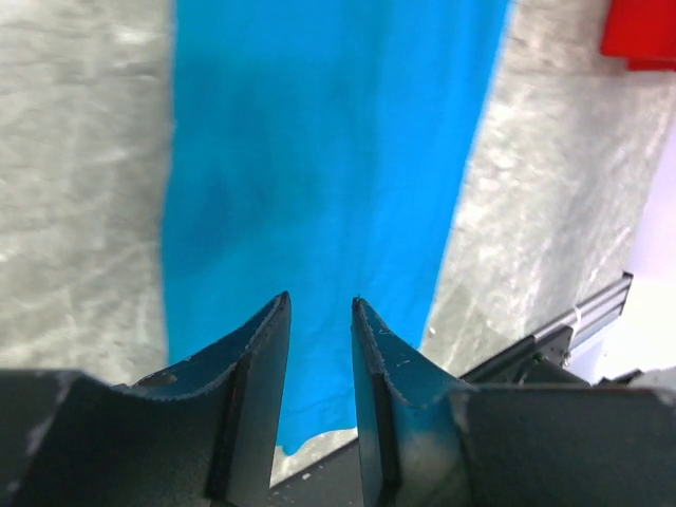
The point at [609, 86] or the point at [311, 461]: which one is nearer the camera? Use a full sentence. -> Depth-wise, of the point at [609, 86] and the point at [311, 461], the nearer is the point at [311, 461].
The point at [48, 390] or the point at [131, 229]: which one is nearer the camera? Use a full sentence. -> Depth-wise, of the point at [48, 390] and the point at [131, 229], the nearer is the point at [48, 390].
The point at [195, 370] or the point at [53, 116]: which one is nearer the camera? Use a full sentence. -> Depth-wise, of the point at [195, 370] and the point at [53, 116], the nearer is the point at [195, 370].
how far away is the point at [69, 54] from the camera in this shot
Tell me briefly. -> The scene depth at the point at [69, 54] is 0.146 meters.
